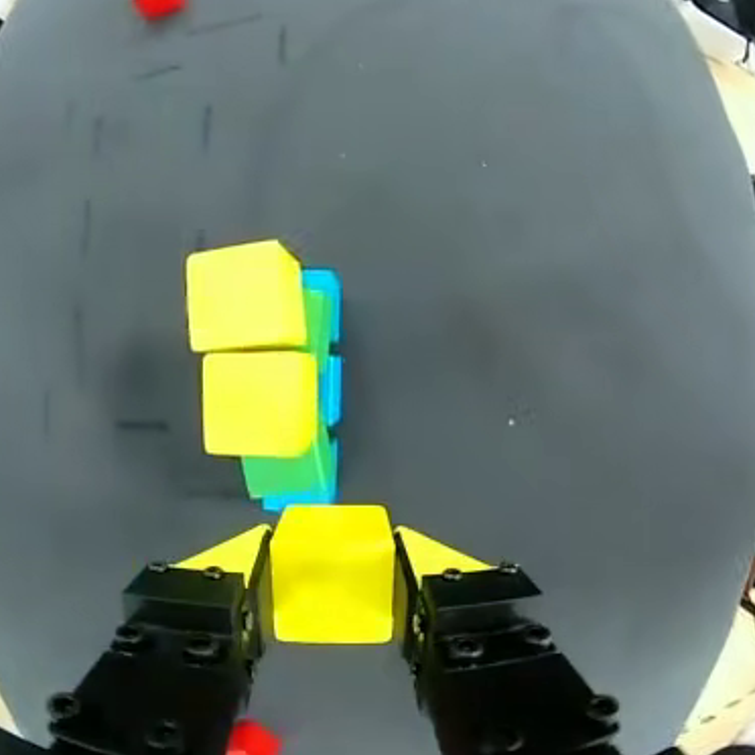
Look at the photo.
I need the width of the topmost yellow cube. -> 3.6cm
